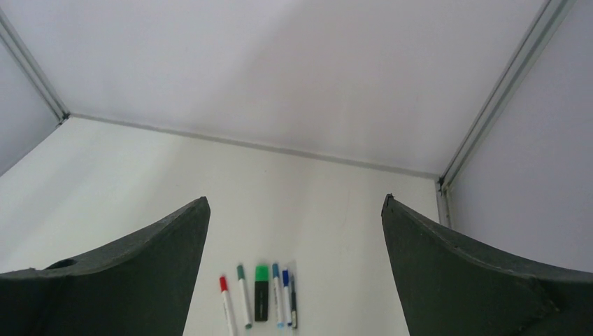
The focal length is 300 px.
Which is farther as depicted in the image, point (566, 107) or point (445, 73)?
point (445, 73)

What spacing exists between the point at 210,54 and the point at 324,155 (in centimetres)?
38.7

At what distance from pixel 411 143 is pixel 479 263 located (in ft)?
2.415

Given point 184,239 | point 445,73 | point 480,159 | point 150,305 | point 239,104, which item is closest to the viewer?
point 150,305

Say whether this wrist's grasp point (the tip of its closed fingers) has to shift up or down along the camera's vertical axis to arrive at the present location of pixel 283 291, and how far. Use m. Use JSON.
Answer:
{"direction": "down", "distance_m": 0.222}

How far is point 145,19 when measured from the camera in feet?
2.194

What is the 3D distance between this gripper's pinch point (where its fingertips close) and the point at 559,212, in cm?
47.2

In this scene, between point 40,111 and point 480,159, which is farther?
point 40,111

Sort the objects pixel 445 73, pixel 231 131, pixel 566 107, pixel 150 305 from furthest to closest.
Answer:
1. pixel 231 131
2. pixel 445 73
3. pixel 566 107
4. pixel 150 305

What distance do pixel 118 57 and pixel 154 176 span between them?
31.3 centimetres

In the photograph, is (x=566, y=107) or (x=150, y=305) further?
(x=566, y=107)

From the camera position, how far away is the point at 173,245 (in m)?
0.105

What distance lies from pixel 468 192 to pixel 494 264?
2.376 feet

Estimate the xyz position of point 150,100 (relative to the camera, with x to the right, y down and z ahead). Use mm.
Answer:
(-411, -187, 830)

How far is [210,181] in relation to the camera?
77.0 centimetres

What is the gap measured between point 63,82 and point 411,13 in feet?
3.078

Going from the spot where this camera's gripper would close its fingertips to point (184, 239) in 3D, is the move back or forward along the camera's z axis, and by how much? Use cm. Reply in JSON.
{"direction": "back", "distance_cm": 3.5}

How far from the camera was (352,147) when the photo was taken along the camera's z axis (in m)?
0.805

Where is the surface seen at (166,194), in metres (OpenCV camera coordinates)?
(-0.327, 0.064, 0.739)

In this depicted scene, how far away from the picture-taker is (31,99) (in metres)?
0.868

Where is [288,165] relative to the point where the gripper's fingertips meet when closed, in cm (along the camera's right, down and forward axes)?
(-2.7, -2.4, 66.5)

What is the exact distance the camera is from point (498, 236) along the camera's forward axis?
21.89 inches

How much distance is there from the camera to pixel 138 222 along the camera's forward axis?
26.89 inches

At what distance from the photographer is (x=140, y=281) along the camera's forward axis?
83mm

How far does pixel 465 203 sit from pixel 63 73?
1111mm

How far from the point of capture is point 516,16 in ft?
1.733

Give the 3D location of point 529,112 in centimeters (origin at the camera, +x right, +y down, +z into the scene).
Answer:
(41.5, -10.1, 53.8)
